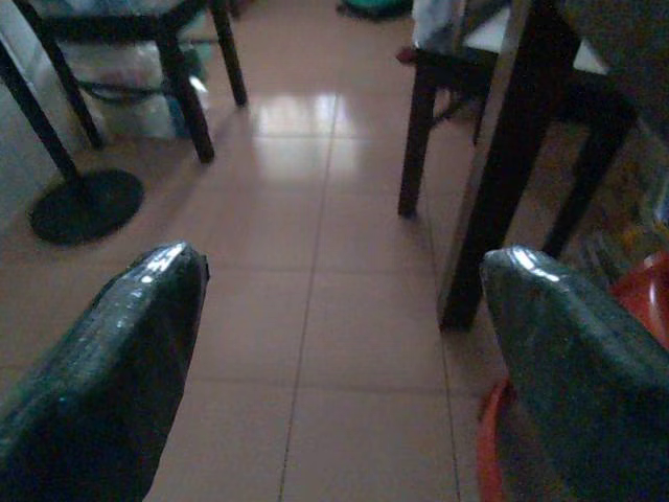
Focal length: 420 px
Camera-to-spot at pixel (428,473) range in cm?

approximately 73.7 centimetres

Work out how far the spot at pixel (85,29) is from the camera's viewpoint. Measure in cm.

approximately 107.0 centimetres

I'd like the distance from the camera to the spot at pixel (425,208). Measure in cm.

approximately 119.2 centimetres

What's the range from the camera to the spot at pixel (443,442) in cm?

approximately 77.0 centimetres

Camera-to-spot at pixel (456,245) range in cm?

approximately 77.2 centimetres

